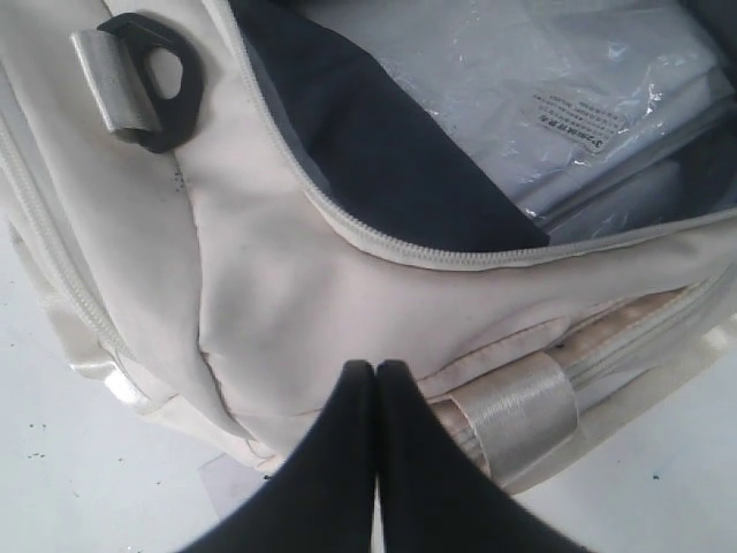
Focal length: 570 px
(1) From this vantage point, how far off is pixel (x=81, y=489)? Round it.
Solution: That's 12 inches.
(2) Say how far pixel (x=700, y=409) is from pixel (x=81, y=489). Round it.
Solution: ~14 inches
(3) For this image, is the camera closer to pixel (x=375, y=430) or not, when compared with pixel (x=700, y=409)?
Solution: Yep.
